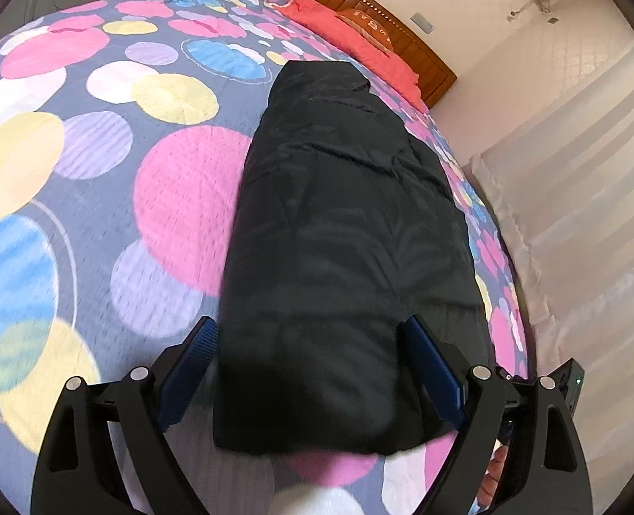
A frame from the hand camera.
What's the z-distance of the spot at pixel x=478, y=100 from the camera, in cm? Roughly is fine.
approx. 111 cm
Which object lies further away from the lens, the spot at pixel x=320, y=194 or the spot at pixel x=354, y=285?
the spot at pixel x=320, y=194
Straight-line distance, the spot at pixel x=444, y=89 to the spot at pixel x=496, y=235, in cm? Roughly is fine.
approx. 128 cm
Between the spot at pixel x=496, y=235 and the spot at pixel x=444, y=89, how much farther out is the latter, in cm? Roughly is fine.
approx. 61 cm
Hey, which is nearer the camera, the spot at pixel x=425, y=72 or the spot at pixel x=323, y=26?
the spot at pixel x=323, y=26
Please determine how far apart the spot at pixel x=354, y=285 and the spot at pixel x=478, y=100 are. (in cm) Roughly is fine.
approx. 167 cm
